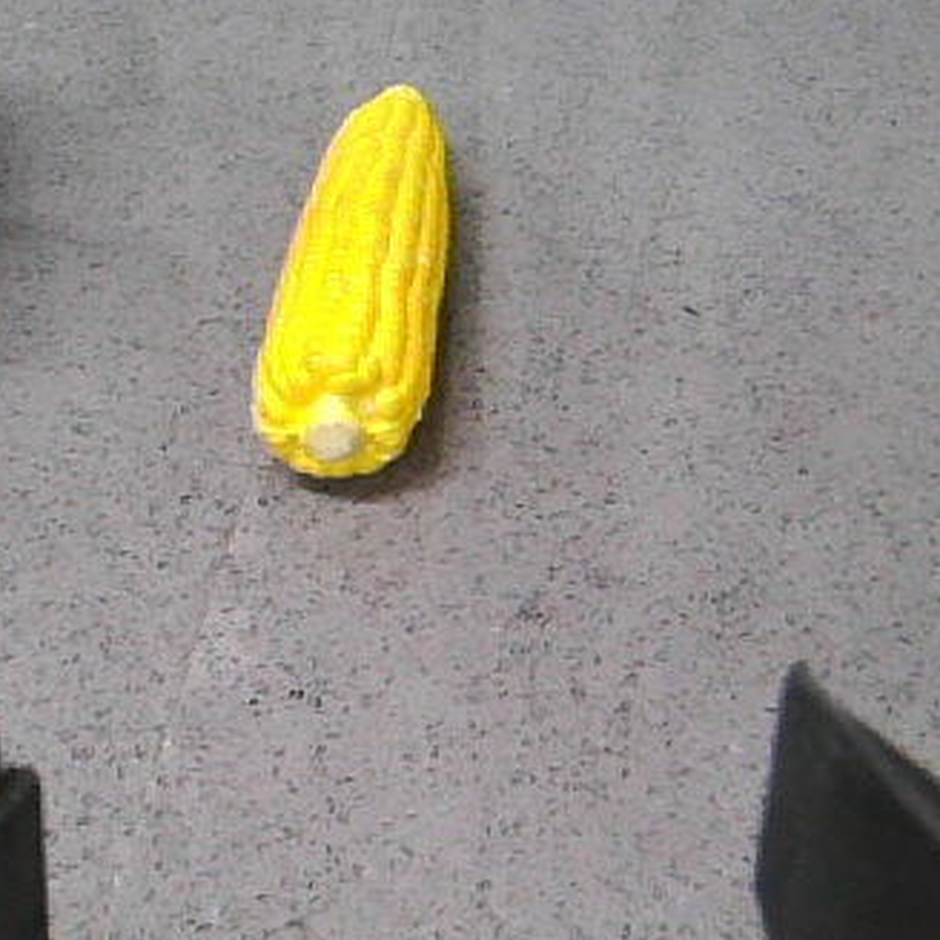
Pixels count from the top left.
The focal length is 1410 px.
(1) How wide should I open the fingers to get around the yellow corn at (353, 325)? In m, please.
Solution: About 0.04 m.
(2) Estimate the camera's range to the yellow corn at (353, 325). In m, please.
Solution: I'd say 0.38 m.
